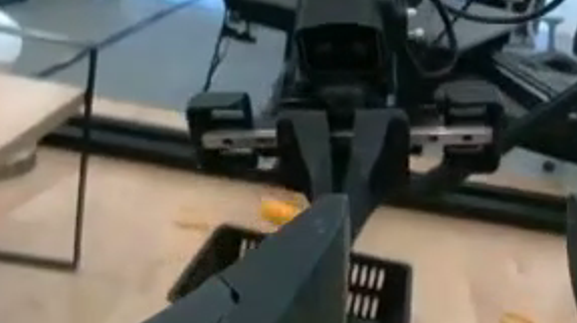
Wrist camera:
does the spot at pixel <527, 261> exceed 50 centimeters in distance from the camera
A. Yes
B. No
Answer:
A.
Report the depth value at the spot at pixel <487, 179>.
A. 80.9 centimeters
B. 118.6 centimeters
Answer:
A.
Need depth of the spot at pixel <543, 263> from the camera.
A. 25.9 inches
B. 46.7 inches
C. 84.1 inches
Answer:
A.
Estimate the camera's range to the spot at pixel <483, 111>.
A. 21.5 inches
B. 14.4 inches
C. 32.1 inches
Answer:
B.
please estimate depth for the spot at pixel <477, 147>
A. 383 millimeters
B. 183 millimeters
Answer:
A.
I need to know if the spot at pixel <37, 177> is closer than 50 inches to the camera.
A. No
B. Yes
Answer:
B.
